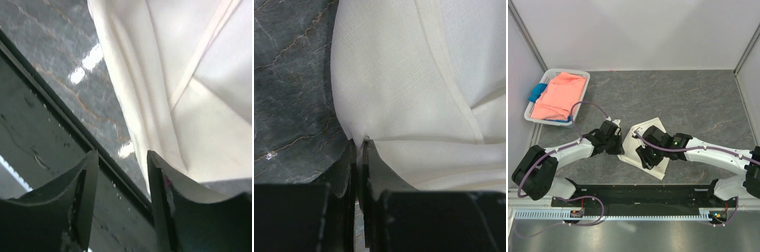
In the photo, the napkin at (405, 71) is found to the right of the gripper.
